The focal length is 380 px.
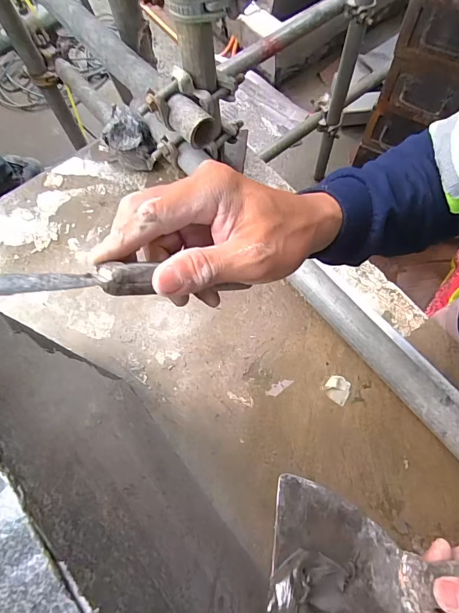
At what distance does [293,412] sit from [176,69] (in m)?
0.527

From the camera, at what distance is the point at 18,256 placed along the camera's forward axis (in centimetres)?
68.1

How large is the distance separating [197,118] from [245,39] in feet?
5.621

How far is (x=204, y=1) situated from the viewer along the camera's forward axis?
45.4 cm

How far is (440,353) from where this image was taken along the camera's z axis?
0.581 m

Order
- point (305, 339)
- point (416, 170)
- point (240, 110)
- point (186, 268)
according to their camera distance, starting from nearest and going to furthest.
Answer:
1. point (186, 268)
2. point (416, 170)
3. point (305, 339)
4. point (240, 110)

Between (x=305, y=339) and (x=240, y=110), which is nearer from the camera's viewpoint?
(x=305, y=339)

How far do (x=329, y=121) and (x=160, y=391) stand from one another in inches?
47.69

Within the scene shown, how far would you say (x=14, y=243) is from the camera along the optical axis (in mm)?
696

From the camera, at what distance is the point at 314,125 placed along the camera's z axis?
4.612 ft

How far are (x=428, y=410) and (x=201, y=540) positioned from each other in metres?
0.330

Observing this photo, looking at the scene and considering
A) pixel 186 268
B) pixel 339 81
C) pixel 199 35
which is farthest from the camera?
pixel 339 81

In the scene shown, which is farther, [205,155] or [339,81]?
[339,81]

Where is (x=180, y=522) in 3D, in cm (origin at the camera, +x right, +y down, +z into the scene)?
(-4.3, 19.4, 33.8)

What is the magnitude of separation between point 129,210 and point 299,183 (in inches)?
63.59

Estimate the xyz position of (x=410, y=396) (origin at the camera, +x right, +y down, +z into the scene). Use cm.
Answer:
(24.4, 12.1, 49.8)

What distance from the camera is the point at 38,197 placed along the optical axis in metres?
0.724

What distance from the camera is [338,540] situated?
23.8 cm

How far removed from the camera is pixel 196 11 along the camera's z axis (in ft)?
1.520

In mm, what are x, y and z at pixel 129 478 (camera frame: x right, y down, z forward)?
(-78, 136, 298)

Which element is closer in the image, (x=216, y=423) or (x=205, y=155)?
(x=216, y=423)

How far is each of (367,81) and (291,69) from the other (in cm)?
49.2

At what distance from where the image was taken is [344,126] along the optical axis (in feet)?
5.647
